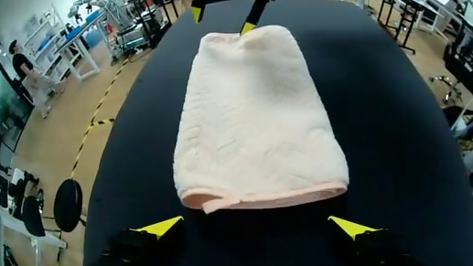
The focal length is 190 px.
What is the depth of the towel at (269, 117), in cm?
23.4
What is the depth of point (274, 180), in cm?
18.6
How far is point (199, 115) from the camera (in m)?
0.23
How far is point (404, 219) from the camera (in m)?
0.18
